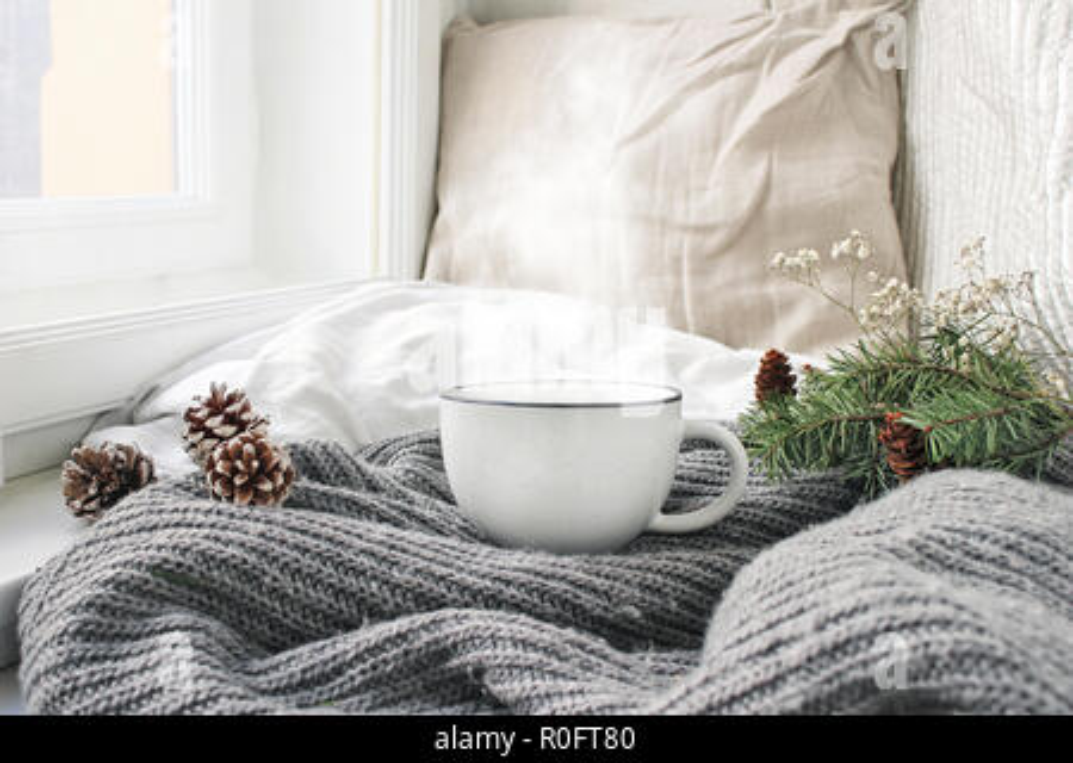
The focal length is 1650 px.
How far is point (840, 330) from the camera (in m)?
1.05
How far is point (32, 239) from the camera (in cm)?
103.6
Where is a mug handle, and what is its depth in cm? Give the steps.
Location: (728, 492)
Edges: (687, 532), (733, 435)
Apparent size = sqrt((733 - 687)**2 + (532 - 435)**2) = 107 px
Real size ~ 4.9 cm
Depth = focal length * real size / apparent size = 1650 * 4.9 / 107 = 75.6 cm
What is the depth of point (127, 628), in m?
0.65
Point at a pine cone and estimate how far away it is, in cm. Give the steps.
Location: (103, 478)
Edges: (65, 497), (151, 458)
Apparent size = sqrt((151 - 65)**2 + (497 - 458)**2) = 94 px
Real size ~ 4.5 cm
Depth = focal length * real size / apparent size = 1650 * 4.5 / 94 = 79.0 cm
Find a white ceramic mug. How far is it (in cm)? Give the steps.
Location: (575, 461)
Edges: (444, 451), (745, 475)
Apparent size = sqrt((745 - 444)**2 + (475 - 451)**2) = 302 px
Real size ~ 13.1 cm
Depth = focal length * real size / apparent size = 1650 * 13.1 / 302 = 71.6 cm
